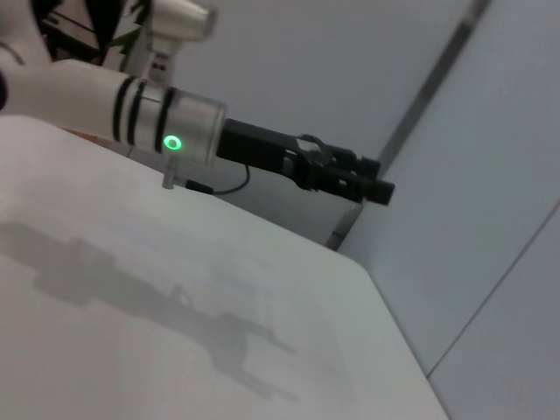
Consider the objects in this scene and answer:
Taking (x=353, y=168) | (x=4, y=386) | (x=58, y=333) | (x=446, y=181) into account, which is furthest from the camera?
(x=446, y=181)

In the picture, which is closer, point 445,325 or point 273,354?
point 273,354

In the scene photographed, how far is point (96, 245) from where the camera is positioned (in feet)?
1.699

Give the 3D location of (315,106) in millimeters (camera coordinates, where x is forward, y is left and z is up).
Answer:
(902, -50, 179)

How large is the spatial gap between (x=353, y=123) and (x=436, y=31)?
0.659 ft

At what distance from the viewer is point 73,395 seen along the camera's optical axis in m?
0.346

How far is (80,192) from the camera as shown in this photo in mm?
597

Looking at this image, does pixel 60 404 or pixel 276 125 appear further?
pixel 276 125

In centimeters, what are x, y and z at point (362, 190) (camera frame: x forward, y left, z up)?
(42.0, -6.1, 1.7)

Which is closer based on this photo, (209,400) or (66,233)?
(209,400)

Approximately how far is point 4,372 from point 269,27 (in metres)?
0.656

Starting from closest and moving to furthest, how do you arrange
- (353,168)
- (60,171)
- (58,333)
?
1. (58,333)
2. (353,168)
3. (60,171)

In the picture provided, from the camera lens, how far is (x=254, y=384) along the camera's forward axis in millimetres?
453

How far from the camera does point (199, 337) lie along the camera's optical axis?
472 millimetres

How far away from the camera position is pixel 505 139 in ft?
2.289

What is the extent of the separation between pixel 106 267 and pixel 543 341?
0.423 meters

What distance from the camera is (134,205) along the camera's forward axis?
63.8 cm

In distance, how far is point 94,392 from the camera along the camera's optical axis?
35.7cm

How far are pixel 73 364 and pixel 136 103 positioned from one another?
0.191 m

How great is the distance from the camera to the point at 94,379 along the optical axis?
36.7 cm

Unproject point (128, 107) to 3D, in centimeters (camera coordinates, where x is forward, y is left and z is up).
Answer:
(39.3, 11.6, 7.7)

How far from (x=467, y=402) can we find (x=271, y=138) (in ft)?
1.184

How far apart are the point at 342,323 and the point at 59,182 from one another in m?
0.367
